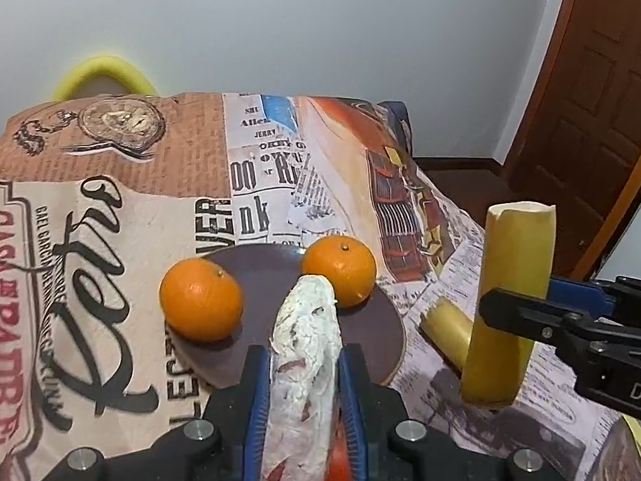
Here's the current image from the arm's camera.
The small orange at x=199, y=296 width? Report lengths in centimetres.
6.2 cm.
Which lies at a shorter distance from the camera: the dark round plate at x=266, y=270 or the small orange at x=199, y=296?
The small orange.
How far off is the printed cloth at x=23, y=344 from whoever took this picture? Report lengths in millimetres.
243 mm.
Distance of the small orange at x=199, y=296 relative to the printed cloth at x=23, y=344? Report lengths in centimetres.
15.9 cm.
